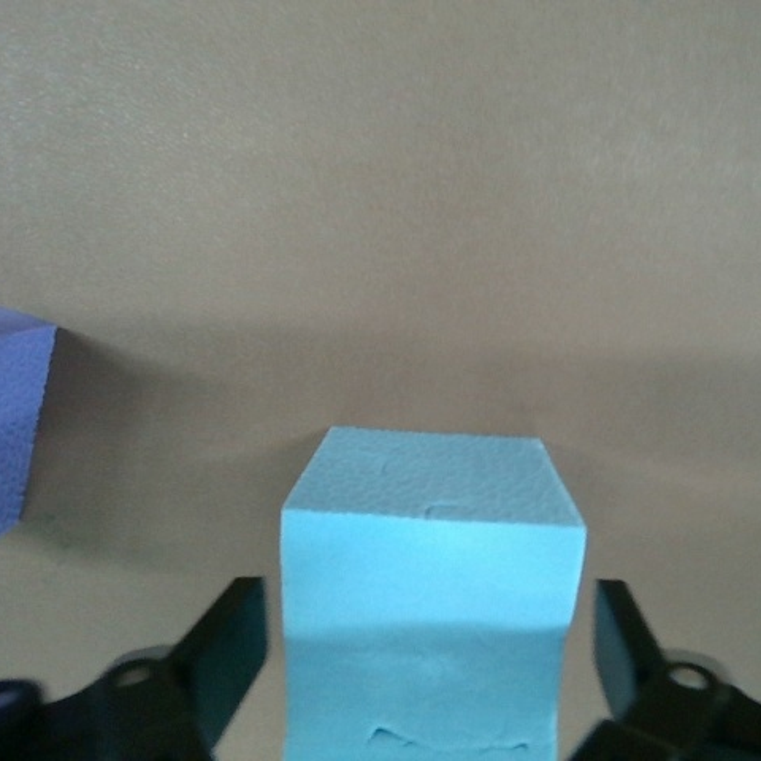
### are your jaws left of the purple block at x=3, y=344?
no

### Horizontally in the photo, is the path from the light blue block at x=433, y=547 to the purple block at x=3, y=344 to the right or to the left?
left

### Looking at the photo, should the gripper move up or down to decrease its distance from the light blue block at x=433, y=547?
up

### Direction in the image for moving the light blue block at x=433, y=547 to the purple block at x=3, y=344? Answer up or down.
up

